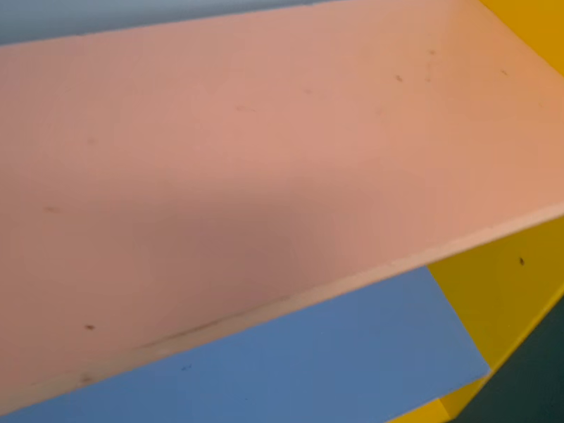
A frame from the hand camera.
Prompt: What's the as-the-crow-flies distance from the surface at [308, 381] to the surface at [458, 200]? (Unit: millimetres)
Response: 269

Prompt: From this vantage point, how far off is the surface at [308, 381]? (Unit: millimetres)
Response: 439

Prompt: The surface at [248, 390] vs the surface at [465, 246]: how much deeper into the scene is the first? (Unit: millimetres)
Response: 218

Prompt: How far off is the surface at [458, 200] from whoever took this picture? (Unit: millimetres)
Response: 226

Prompt: Find the real distance, not the image one, between the surface at [465, 146] and the surface at [465, 246]. (Unit: millimetres)
Response: 60

Prompt: Find the depth of the surface at [191, 67]. (Unit: millimetres)
Response: 277

